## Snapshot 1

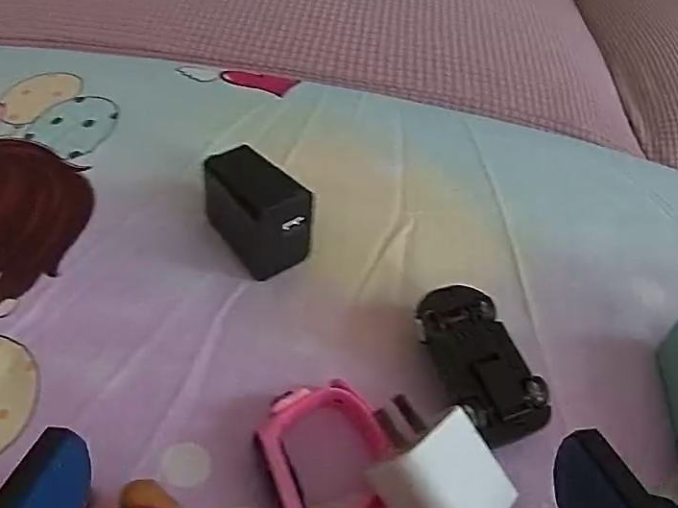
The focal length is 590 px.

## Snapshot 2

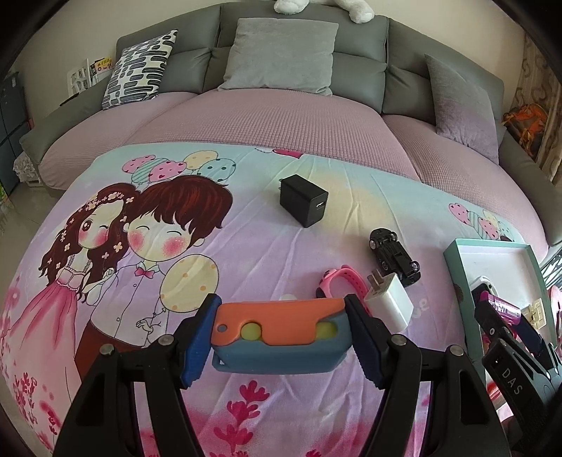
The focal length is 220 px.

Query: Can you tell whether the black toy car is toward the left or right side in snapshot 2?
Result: Right
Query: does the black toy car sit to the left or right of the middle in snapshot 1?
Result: Right
